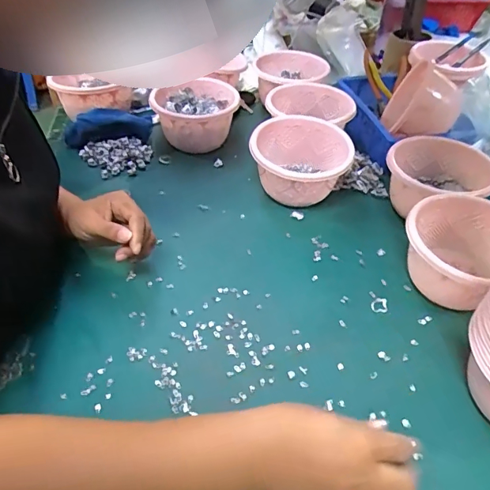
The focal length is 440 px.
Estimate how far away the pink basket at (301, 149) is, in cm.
67.9
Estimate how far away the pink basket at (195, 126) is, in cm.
78.2
